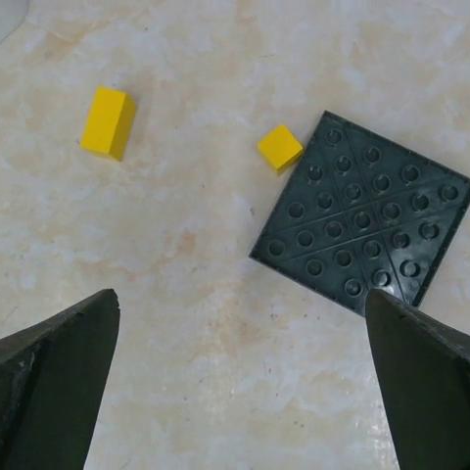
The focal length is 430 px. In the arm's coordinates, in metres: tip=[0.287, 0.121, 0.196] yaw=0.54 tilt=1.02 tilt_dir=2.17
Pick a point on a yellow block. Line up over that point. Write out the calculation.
Yellow block: at (113, 112)
Spot straight below the gripper: (266, 298)
Gap right in the image: about -0.116 m
Gap up in the image: about 0.141 m
Image right, in the arm's axes = (cos(yaw), sin(yaw)) = (cos(0.54), sin(0.54)) = (0.858, 0.514)
Image up, in the arm's axes = (-sin(yaw), cos(yaw)) = (-0.514, 0.858)
Move = gap right * image right + gap up * image up = -0.116 * (0.858, 0.514) + 0.141 * (-0.514, 0.858) = (-0.172, 0.061) m
Goal = tip + move = (0.287, 0.121) + (-0.172, 0.061) = (0.115, 0.182) m
Length of the move = sqrt((-0.172)^2 + 0.061^2) = 0.182 m
Lined up before moving (within 0.02 m)? 0.182 >= 0.02, so no
